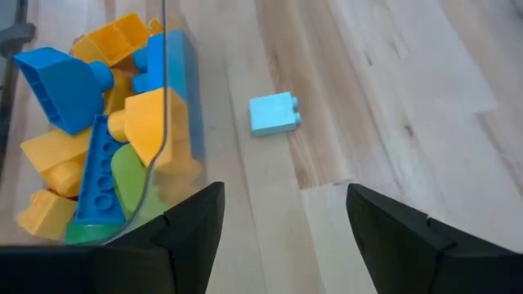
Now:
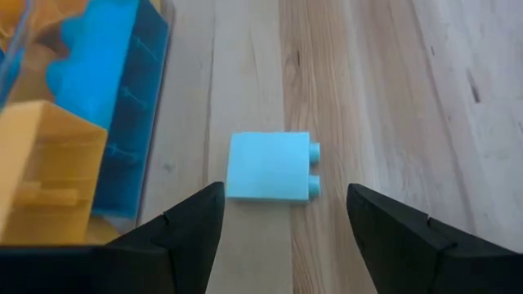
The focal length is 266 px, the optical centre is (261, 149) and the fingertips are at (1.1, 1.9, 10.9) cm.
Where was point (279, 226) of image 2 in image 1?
[282, 146]
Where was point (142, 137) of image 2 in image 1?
[196, 114]
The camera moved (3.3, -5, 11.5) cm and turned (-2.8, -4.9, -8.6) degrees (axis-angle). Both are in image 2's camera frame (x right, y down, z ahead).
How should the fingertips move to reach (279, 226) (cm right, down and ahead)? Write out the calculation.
Same point in image 1: (282, 146)
Lens distortion: small
Without the rotation = (282, 146) rotated by (2.8, 4.9, 8.6) degrees = (306, 138)
Disparity in y = 138 - 226 = -88 px
Pixels from centre = 138 - 149 = -11 px
Depth = (focal length · move down - pixels from centre · move ahead) / disparity = (266 · (-5) - (-11) · 11.5) / (-88) = (-1330 - (-126.5)) / (-88) = -1203.5 / (-88) = 13.7 cm
Right of the camera = (x - centre x) · depth / focal length = (279 - 261) · 13.7 / 266 = 0.9 cm
Down from the camera = (y - centre y) · depth / focal length = (226 - 149) · 13.7 / 266 = 4.0 cm
Offset = (right, down, depth) - fingertips = (0.9, 4.0, 13.7) - (1.1, 1.9, 10.9) = (-0.2, 2.1, 2.8) cm
Between the fingers? no
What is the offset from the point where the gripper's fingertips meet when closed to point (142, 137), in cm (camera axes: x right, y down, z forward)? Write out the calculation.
Same point in image 1: (196, 114)
Lens distortion: small
Without the rotation = (196, 114) rotated by (2.8, 4.9, 8.6) degrees = (226, 94)
Disparity in x = 226 - 142 = 84 px
Pixels from centre = 226 - 261 = -35 px
Depth = (focal length · move right - pixels from centre · move ahead) / disparity = (266 · 3.3 - (-35) · 11.5) / 84 = (877.8 - (-402.5)) / 84 = 1280.3 / 84 = 15.2 cm
Right of the camera = (x - centre x) · depth / focal length = (142 - 261) · 15.2 / 266 = -6.8 cm
Down from the camera = (y - centre y) · depth / focal length = (137 - 149) · 15.2 / 266 = -0.7 cm
Offset = (right, down, depth) - fingertips = (-6.8, -0.7, 15.2) - (1.1, 1.9, 10.9) = (-7.9, -2.6, 4.3) cm
Between the fingers? no
